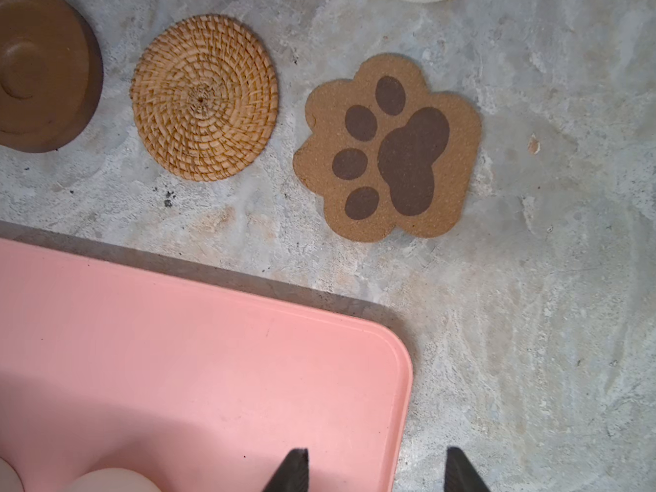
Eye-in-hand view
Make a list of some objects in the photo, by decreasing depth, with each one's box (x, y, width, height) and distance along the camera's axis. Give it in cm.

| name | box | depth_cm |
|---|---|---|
| round woven rattan coaster | [130, 15, 148, 166] | 23.4 |
| cork paw coaster | [294, 54, 187, 188] | 22.4 |

